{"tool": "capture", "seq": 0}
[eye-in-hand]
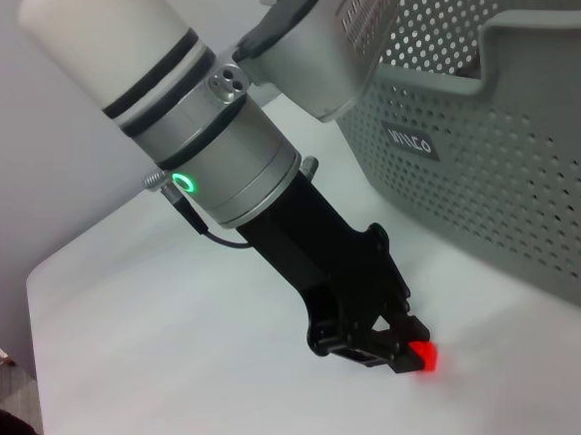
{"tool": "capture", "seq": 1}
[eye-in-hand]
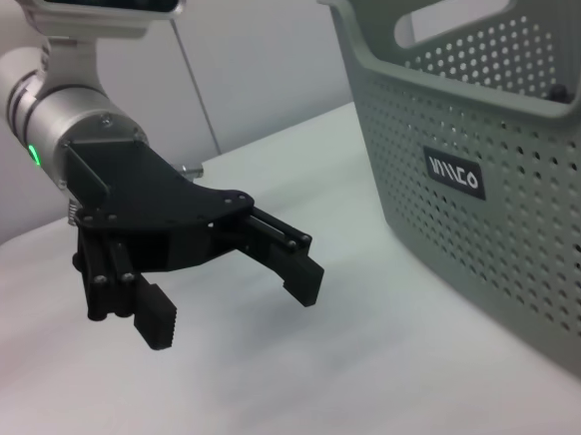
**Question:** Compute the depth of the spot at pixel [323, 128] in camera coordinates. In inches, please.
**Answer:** 30.9

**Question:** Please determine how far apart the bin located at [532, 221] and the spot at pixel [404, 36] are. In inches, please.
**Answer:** 24.0

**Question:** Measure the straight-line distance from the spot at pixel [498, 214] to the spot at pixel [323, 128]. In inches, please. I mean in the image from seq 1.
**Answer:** 19.0

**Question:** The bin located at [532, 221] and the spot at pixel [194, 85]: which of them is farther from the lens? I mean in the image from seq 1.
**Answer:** spot at pixel [194, 85]

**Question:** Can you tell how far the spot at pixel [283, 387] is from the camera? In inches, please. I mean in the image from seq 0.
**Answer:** 16.8

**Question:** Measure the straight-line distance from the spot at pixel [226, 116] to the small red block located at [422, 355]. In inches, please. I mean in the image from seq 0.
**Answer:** 7.6

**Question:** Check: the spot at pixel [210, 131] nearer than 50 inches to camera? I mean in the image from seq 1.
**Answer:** Yes

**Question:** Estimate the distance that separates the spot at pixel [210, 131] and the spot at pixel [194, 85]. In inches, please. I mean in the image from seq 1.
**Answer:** 2.6

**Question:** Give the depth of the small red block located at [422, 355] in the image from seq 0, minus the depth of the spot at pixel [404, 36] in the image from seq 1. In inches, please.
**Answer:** -18.8

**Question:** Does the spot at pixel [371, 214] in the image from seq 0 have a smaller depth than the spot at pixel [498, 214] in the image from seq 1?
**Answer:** No

